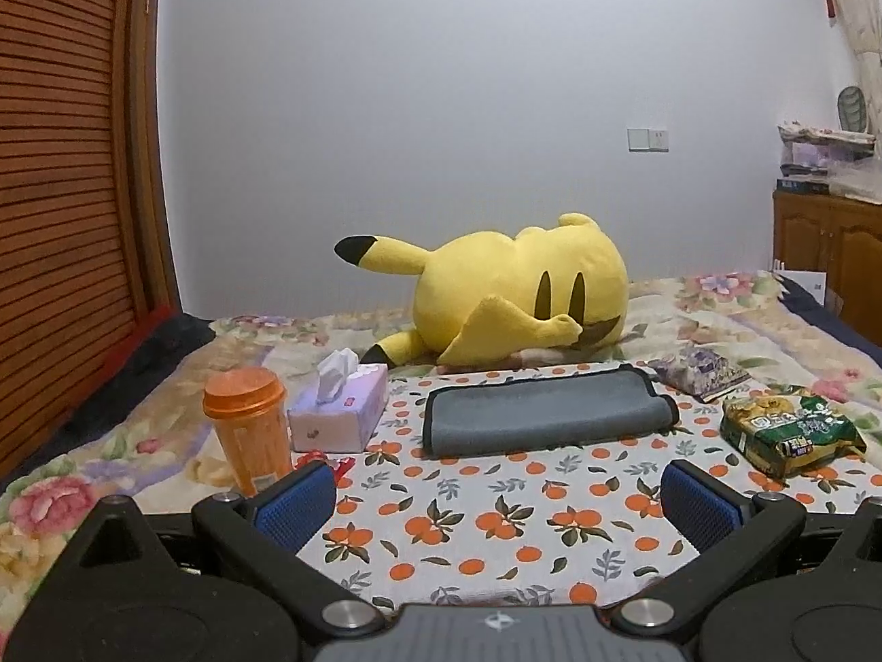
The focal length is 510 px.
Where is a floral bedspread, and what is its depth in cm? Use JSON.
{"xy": [751, 326], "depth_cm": 98.1}
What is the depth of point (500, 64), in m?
1.710
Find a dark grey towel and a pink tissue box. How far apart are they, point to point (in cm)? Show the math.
Dark grey towel: pixel (581, 409), depth ≈ 61.6 cm
Pink tissue box: pixel (344, 424), depth ≈ 56.2 cm
Gap across the image ≈ 28.1 cm
Depth gap = 61.6 − 56.2 = 5.4 cm
Total distance = √(gap across the image² + depth gap²) = √(28.1² + 5.4²) = 28.6 cm
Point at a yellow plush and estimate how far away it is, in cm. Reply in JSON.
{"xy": [490, 295], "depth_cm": 77.5}
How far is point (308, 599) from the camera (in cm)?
6.2
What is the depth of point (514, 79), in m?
1.733
